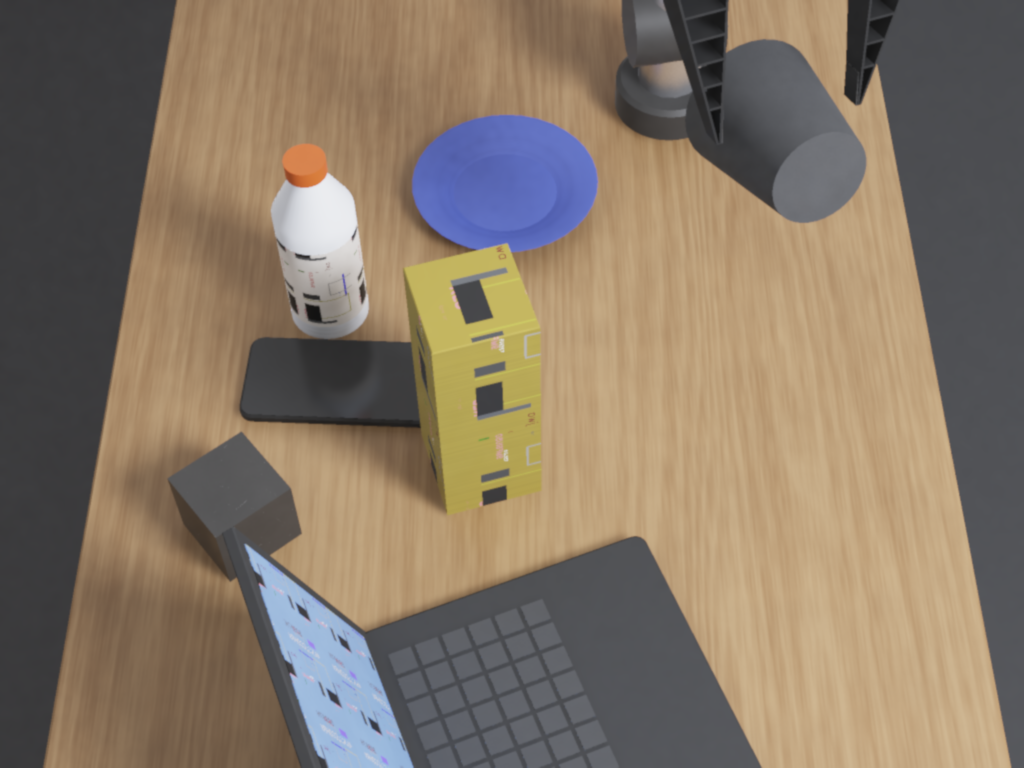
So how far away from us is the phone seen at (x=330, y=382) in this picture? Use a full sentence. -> The phone seen at (x=330, y=382) appears at a camera distance of 122.2 cm.
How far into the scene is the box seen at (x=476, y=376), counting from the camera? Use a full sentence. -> The camera is separated from the box seen at (x=476, y=376) by 103.7 cm.
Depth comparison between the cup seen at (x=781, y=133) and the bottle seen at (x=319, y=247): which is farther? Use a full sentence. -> Between the cup seen at (x=781, y=133) and the bottle seen at (x=319, y=247), the object deeper in the scene is the bottle.
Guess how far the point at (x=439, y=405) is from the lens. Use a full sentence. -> Measured from the camera, the point at (x=439, y=405) is 105.1 cm away.
